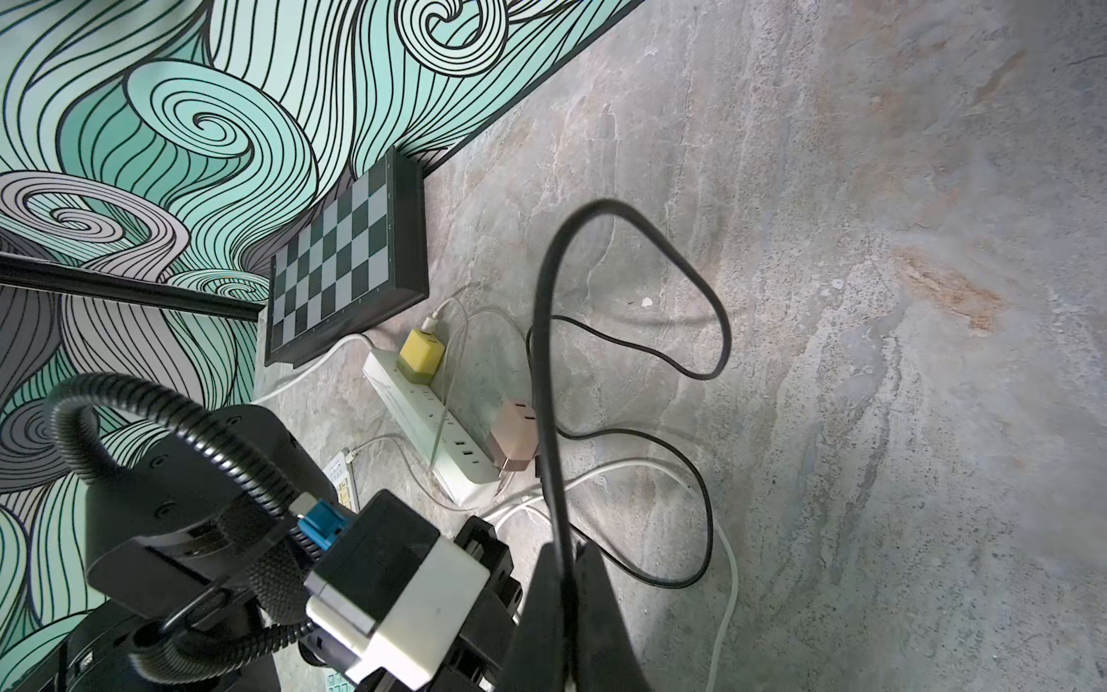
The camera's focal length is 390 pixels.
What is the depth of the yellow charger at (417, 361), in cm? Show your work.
True size ≈ 5.3 cm
Edge pixels: (409, 380), (431, 333)
Apparent size = √((431 − 409)² + (380 − 333)²) = 52 px
Depth = focal length × true size ÷ apparent size = 390 × 5.3 ÷ 52 = 39.8 cm
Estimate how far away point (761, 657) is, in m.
0.23
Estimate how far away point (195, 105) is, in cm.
41.6
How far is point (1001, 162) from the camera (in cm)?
20.2
